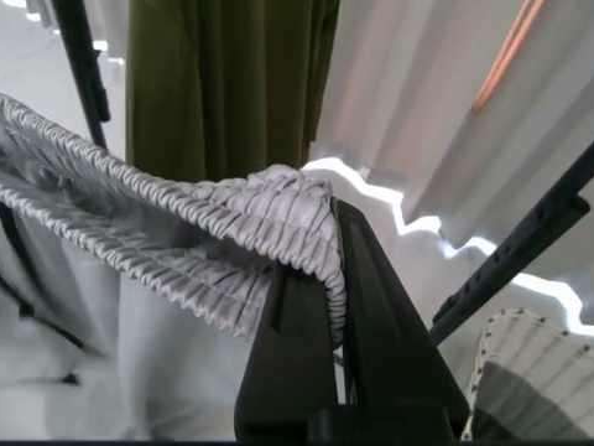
Operator: From the camera, how far is the spot at [574, 373]?
Robot: 63.8 cm.
Operator: Estimate the distance from the camera to the spot at [558, 73].
Robot: 85.4 cm.
Operator: The spot at [574, 65] and the spot at [558, 73]: distance?
Robot: 3.2 cm.
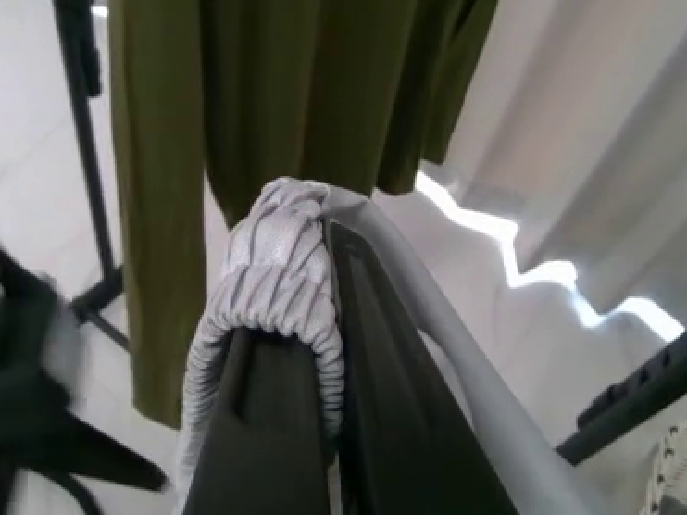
Operator: From the camera, how far is the spot at [458, 195]?
Robot: 136.6 cm.
Operator: Estimate the distance from the camera to the spot at [686, 34].
Robot: 94.0 cm.
Operator: The spot at [673, 275] and the spot at [587, 304]: distance?
Robot: 16.7 cm.
